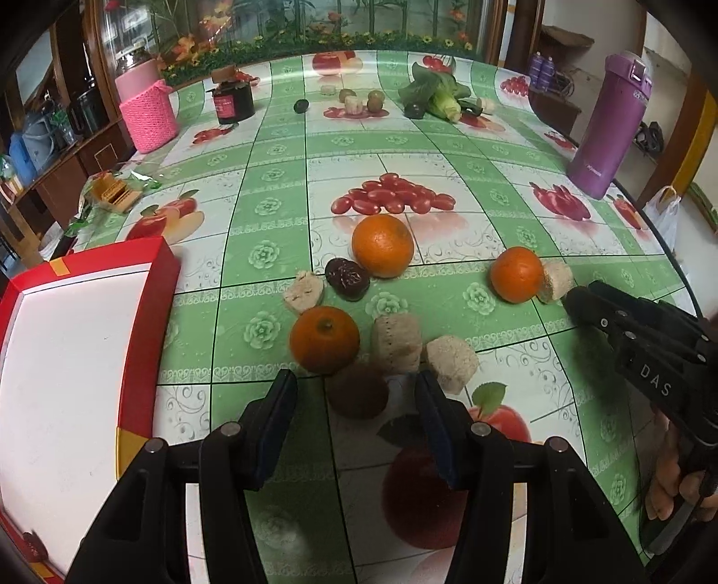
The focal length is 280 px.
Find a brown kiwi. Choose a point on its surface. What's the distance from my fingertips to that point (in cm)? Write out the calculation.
Where the fingertips would meet: at (355, 375), depth: about 13.1 cm
Brown kiwi: at (357, 390), depth: about 10.6 cm
Ahead = object depth - fingertip depth = 10.6 - 13.1 = -2.5 cm
Right of the fingertips: about 0.1 cm
Down from the fingertips: about 0.0 cm
Distance = sqrt(ahead^2 + right^2 + down^2) = sqrt((-2.5)^2 + 0.1^2 + 0.0^2) = 2.5 cm
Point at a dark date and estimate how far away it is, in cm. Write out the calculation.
Position in the image: (346, 278)
Opposite edges: (327, 263), (365, 293)
Span in pixels = sqrt((365 - 327)^2 + (293 - 263)^2) = 48 px
Real span: about 2.6 cm
Distance from the camera = focal length * real span / span in pixels = 280 * 2.6 / 48 = 15.2 cm
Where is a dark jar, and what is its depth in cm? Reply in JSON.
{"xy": [232, 100], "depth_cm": 27.1}
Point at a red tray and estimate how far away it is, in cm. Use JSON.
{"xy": [147, 314], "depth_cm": 11.6}
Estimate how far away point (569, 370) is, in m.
0.12
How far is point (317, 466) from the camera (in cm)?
10.2
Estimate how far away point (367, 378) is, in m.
0.11
